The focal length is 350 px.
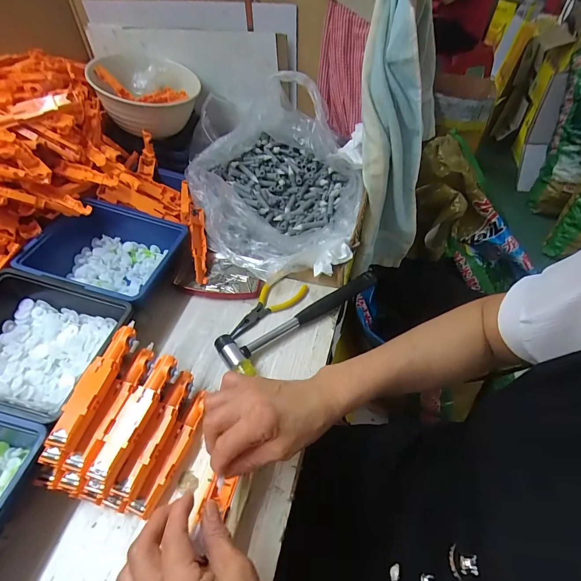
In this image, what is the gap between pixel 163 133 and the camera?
568 millimetres

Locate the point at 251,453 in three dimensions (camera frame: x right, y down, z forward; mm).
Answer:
(-31, 131, 281)

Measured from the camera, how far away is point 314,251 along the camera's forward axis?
486mm

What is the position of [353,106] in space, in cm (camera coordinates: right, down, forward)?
(10.3, -30.4, 57.4)

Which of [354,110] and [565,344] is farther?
[354,110]

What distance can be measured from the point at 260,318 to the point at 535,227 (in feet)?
5.431

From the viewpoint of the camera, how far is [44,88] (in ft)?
1.569

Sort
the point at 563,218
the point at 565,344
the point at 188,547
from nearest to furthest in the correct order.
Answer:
the point at 188,547 < the point at 565,344 < the point at 563,218

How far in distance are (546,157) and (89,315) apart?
199.2cm

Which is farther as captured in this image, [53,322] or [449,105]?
[449,105]

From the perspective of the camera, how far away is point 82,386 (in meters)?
0.317

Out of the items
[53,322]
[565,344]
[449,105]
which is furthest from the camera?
[449,105]

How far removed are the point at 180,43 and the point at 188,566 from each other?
671 millimetres

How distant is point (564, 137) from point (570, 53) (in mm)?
351

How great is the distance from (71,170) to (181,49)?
0.270 meters

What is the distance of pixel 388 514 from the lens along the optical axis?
341 mm

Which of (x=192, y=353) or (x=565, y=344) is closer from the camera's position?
(x=565, y=344)

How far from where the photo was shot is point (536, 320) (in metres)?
0.260

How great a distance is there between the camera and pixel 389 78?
42.8 centimetres

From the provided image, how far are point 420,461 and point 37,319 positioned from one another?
462 millimetres

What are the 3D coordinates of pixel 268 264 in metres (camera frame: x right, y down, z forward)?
(-0.030, -0.036, 0.484)

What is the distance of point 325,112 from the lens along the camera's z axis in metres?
0.537

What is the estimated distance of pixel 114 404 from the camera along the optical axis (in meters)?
0.324
